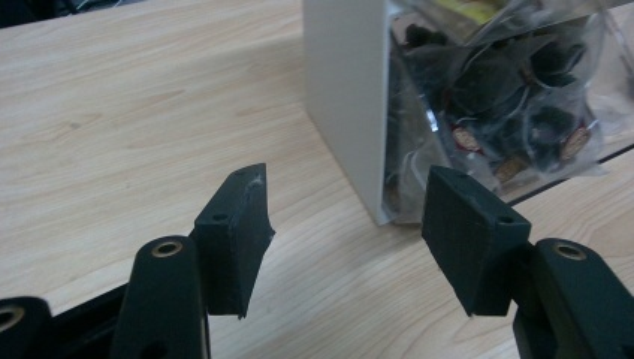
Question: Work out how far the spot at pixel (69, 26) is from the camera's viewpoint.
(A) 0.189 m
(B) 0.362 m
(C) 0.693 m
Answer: B

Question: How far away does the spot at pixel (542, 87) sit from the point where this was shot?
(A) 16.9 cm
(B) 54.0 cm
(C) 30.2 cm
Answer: A

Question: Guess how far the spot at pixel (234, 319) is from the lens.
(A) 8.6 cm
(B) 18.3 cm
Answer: B

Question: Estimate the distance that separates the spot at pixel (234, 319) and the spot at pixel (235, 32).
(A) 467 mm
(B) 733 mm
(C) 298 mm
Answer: C

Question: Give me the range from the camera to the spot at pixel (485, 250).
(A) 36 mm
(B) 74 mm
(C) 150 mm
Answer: B

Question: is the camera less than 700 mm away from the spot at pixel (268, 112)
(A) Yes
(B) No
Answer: A

